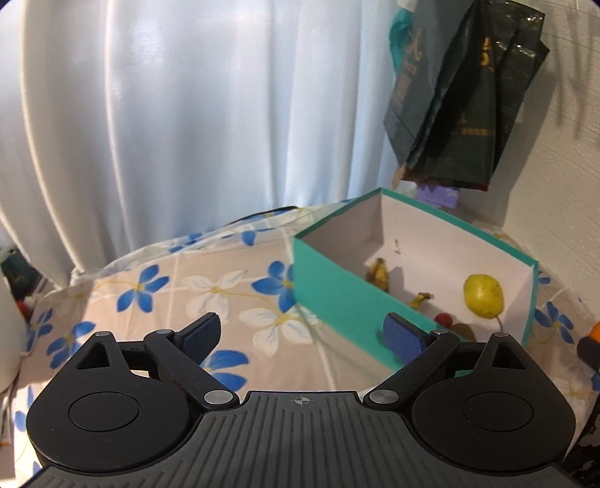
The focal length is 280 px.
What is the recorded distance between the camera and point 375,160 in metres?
0.63

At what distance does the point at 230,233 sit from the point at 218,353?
0.853ft

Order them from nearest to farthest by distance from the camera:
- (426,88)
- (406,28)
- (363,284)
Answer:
(363,284) → (426,88) → (406,28)

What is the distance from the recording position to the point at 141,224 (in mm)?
487

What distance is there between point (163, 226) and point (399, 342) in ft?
1.71

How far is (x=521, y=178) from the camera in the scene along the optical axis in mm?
440

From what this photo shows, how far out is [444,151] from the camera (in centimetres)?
38.8

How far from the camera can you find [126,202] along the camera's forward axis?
0.44 m

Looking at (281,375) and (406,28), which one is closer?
(281,375)

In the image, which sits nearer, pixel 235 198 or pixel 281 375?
pixel 281 375

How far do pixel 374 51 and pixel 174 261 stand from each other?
0.55 metres

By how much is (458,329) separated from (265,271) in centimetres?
30.0

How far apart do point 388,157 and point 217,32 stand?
19.08 inches

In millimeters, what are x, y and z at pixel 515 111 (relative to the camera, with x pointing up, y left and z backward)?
(208, -329, -295)

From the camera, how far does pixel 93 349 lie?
0.07 m

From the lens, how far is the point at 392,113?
455 mm

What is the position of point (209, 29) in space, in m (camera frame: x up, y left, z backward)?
(0.359, 0.150, -0.341)

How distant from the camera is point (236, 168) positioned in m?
0.53

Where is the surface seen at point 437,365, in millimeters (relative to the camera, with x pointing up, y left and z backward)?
(-35, -40, -71)

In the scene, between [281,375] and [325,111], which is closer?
[281,375]

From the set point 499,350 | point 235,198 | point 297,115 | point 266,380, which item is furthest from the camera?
point 235,198

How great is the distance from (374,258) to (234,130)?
0.34m

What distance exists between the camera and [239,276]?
435 mm
